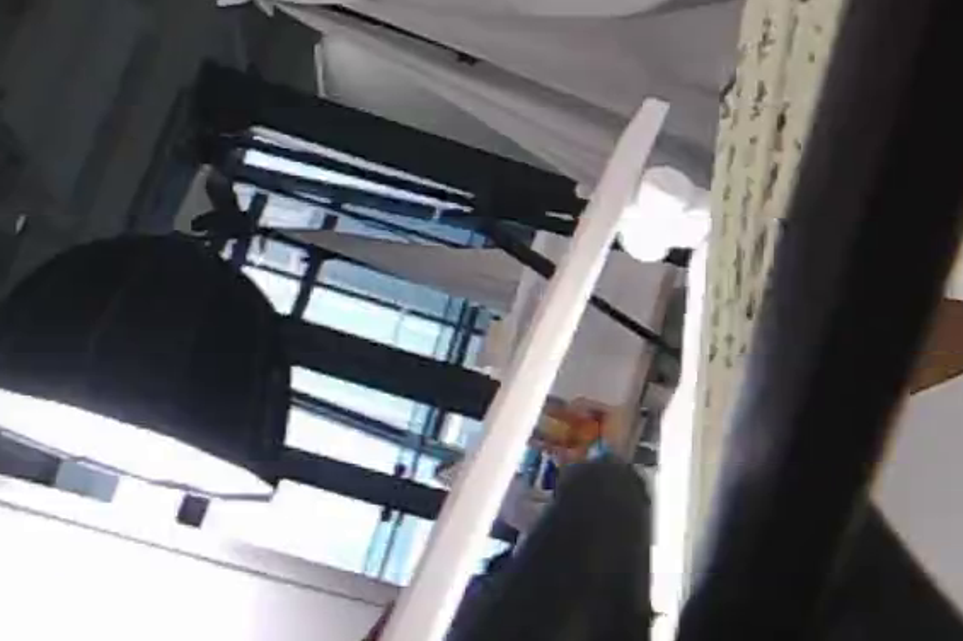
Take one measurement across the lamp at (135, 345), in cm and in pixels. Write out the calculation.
True size: about 53.7 cm
Edge pixels: (98, 465), (170, 236)
Size in pixels = sqrt((170 - 98)^2 + (465 - 236)^2) = 240 px
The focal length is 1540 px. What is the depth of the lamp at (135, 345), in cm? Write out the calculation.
Distance = focal length * true size / size in pixels = 1540 * 53.7 / 240 = 344.6 cm
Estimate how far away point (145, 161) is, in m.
6.224
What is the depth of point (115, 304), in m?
3.501
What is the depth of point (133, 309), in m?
3.491
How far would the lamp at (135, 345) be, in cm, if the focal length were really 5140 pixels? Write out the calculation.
Distance = focal length * true size / size in pixels = 5140 * 53.7 / 240 = 1150.1 cm
